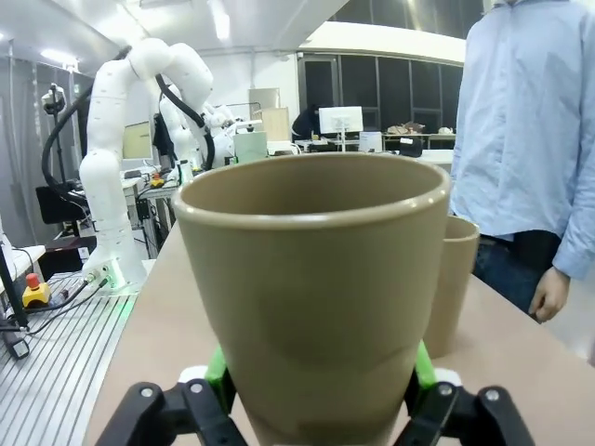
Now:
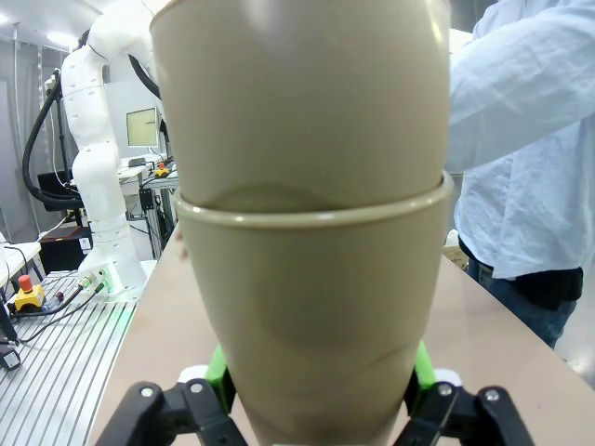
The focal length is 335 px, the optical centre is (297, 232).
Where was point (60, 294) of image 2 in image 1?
[66, 291]
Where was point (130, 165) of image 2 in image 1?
[126, 177]
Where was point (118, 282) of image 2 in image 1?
[121, 277]
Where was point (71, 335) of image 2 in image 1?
[77, 327]
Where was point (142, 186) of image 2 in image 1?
[138, 196]
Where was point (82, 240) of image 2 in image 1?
[81, 249]
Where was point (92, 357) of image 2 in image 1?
[98, 344]
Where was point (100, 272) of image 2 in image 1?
[104, 268]
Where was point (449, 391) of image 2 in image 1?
on the gripper
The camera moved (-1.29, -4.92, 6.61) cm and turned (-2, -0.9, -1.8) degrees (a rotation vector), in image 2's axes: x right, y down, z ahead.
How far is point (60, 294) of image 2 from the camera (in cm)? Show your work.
In image 1: (66, 291)
Lens distortion: too large to triangulate
Estimated depth ≈ 77.4 cm
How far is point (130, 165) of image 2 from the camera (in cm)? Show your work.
In image 1: (126, 177)
Lens distortion: too large to triangulate
Estimated depth ≈ 254.3 cm
